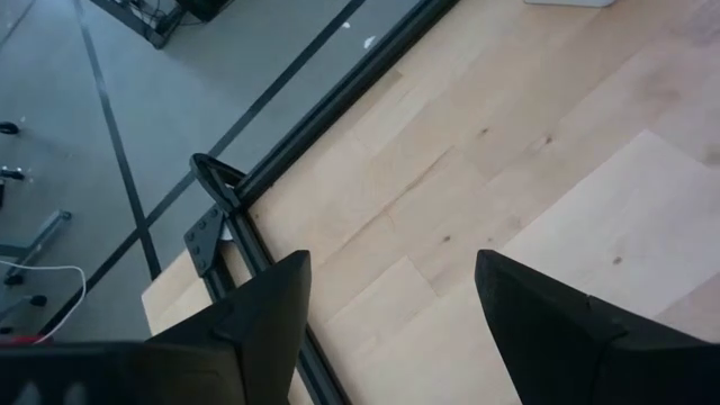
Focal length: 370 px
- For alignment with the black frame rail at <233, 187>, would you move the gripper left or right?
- Left.
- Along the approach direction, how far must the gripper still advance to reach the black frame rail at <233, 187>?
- ~305 mm.
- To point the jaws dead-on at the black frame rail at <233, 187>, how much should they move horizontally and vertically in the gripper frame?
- Left: 161 mm and down: 68 mm.
